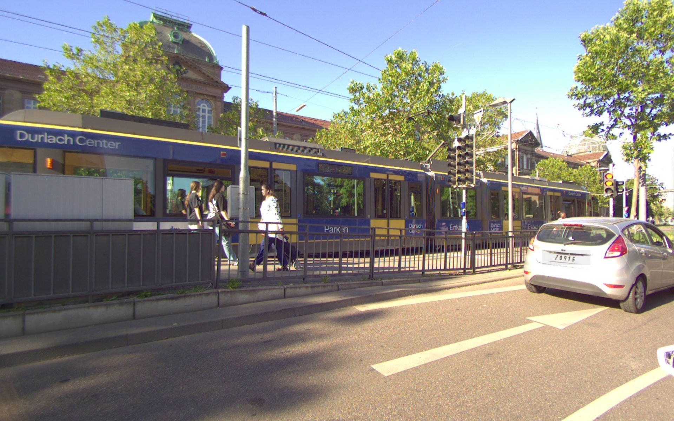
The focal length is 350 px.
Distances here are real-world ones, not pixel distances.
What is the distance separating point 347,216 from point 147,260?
6889 millimetres

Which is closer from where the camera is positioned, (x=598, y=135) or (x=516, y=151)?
(x=598, y=135)

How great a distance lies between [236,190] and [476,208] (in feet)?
39.0

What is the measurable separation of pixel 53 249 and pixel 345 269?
4.80 meters

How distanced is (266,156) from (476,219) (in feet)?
31.5

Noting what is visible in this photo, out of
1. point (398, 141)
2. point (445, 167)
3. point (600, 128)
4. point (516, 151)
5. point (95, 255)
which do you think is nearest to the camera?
point (95, 255)

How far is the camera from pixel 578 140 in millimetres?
20884

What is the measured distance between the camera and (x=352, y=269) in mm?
7161

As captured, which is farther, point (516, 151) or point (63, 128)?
point (516, 151)

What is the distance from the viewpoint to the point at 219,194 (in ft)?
22.8

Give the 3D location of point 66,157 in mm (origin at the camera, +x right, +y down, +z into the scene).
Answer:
(-6721, -1312, 8509)

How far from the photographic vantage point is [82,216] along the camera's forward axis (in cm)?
402

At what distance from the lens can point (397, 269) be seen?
22.8 ft

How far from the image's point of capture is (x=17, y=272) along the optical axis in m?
3.68

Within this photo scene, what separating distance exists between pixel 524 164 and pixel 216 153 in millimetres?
77681

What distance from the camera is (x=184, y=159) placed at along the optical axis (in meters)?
8.04

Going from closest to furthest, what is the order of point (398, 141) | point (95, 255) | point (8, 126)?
point (95, 255) → point (8, 126) → point (398, 141)

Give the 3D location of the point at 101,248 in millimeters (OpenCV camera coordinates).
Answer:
(-2813, 407, 4092)

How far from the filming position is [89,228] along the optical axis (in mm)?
4042

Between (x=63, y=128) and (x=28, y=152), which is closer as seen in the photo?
(x=63, y=128)

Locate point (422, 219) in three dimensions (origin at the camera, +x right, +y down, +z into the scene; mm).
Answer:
(3051, 212, 12697)

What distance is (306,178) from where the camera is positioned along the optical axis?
12.4m

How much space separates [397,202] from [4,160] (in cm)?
1000
